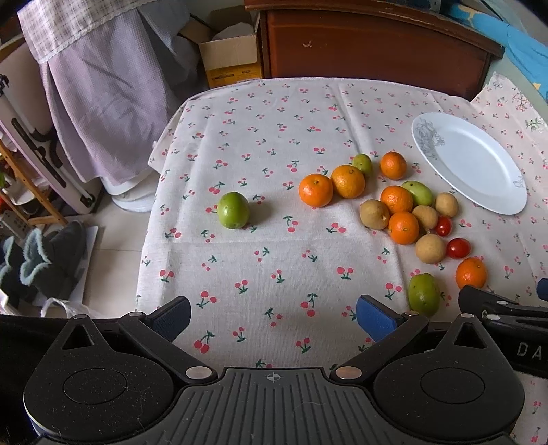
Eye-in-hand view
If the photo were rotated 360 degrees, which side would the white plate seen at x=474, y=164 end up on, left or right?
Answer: right
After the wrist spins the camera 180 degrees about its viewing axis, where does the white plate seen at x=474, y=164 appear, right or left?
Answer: left
